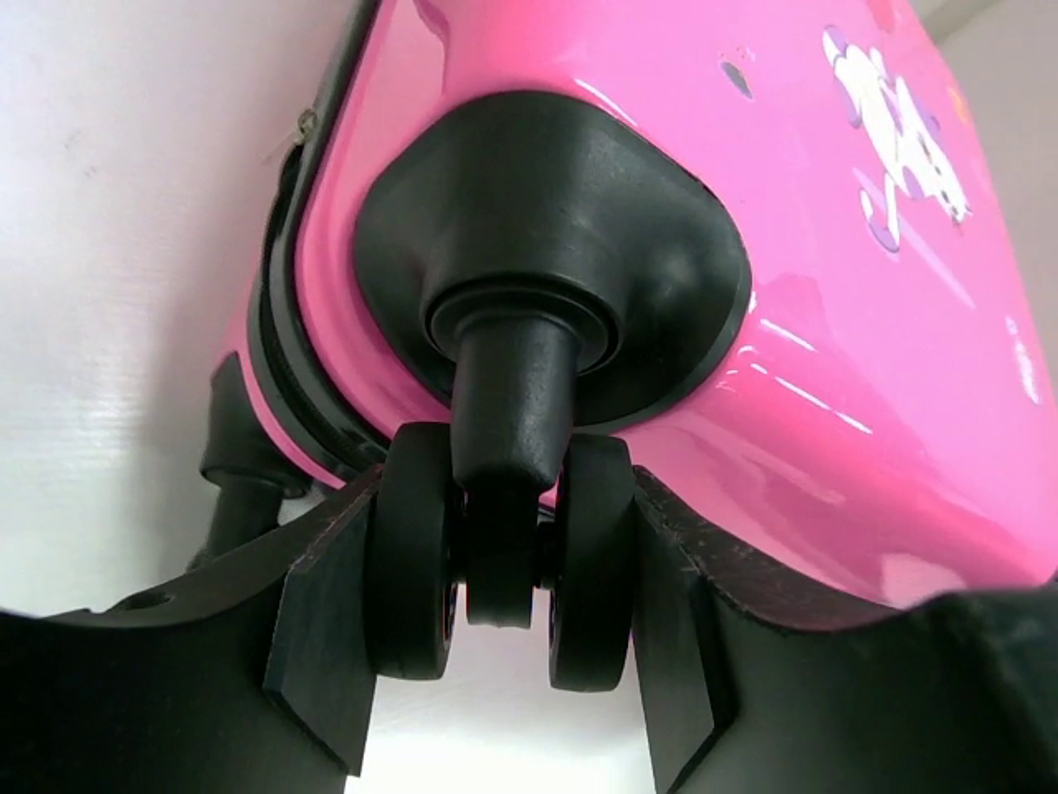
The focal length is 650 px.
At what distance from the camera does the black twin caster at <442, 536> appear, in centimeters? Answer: 11.3 cm
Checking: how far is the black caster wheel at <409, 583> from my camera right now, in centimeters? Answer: 11.2 cm
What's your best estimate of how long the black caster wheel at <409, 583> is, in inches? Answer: 1.9 in
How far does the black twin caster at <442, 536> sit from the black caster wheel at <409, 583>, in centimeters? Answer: 1.0 cm
